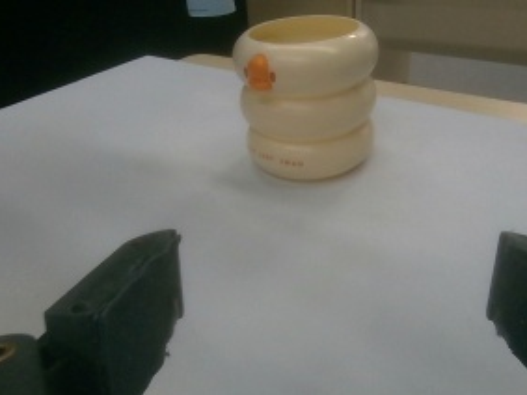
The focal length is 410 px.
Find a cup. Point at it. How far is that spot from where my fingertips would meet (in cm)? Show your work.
Where the fingertips would meet: at (331, 247), depth ≈ 11.2 cm
Cup: at (306, 99), depth ≈ 27.2 cm
Ahead = object depth - fingertip depth = 27.2 - 11.2 = 16.0 cm
Right of the fingertips ≈ -0.4 cm
Down from the fingertips ≈ -8.9 cm
Total distance = sqrt(ahead^2 + right^2 + down^2) = sqrt(16.0^2 + (-0.4)^2 + (-8.9)^2) = 18.3 cm
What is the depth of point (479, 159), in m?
0.325
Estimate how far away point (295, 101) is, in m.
0.273
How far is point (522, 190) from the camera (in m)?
0.288
